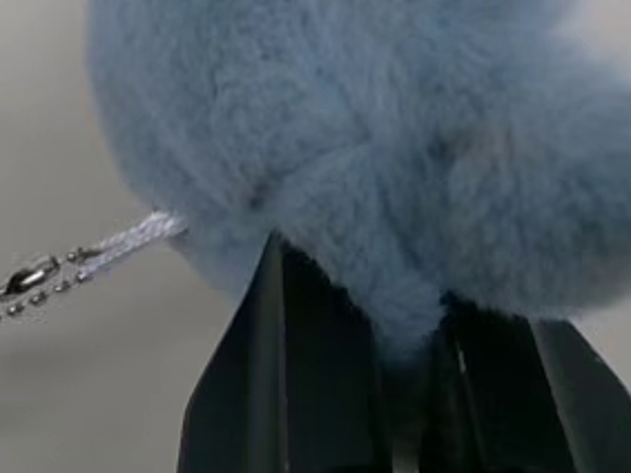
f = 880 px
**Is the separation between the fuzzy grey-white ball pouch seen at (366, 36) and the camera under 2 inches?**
No

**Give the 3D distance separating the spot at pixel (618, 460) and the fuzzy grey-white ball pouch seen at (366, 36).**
approx 1.5 inches

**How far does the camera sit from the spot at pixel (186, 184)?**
Looks like 3.5 inches.

